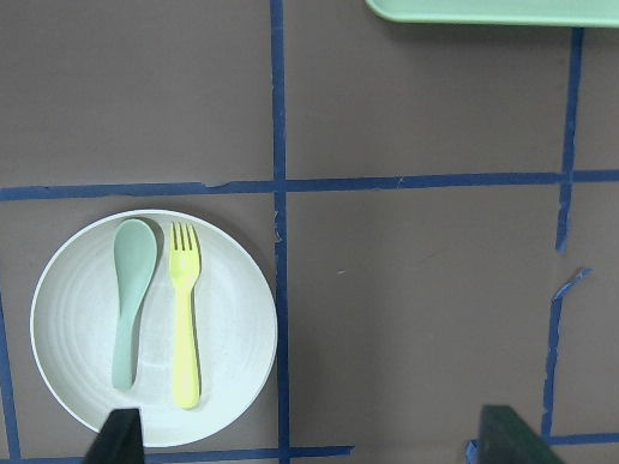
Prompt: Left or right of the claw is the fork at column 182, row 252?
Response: left

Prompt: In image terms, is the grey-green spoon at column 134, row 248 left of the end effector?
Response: yes

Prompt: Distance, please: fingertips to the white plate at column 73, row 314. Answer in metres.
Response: roughly 0.355 metres

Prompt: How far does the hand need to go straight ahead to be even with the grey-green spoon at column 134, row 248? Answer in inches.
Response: roughly 11.6 inches

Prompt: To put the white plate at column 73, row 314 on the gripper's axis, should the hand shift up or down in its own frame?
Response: down

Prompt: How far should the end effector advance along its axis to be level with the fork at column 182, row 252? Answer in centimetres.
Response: roughly 30.3 centimetres

